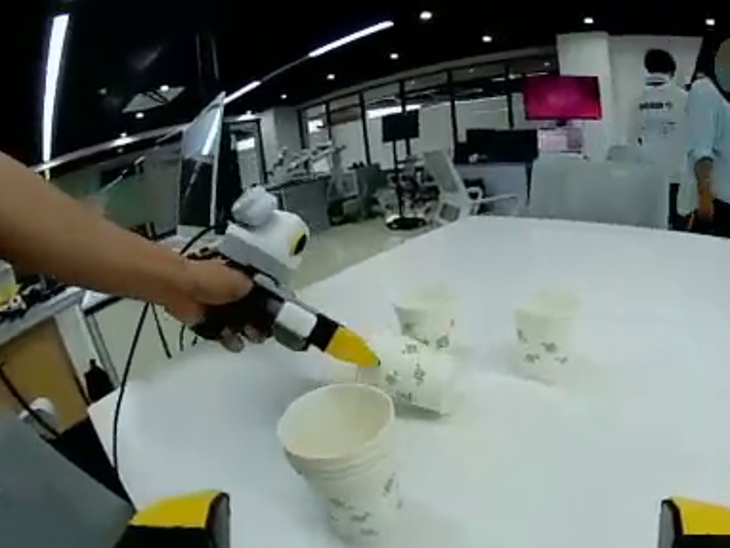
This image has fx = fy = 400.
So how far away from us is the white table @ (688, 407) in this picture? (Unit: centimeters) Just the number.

28.1

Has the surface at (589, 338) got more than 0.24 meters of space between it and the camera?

Yes

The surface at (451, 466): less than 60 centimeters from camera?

Yes

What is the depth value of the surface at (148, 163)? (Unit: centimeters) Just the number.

561.2

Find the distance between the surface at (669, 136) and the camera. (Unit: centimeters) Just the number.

171.5

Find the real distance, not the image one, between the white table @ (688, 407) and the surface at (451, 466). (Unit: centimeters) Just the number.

24.6

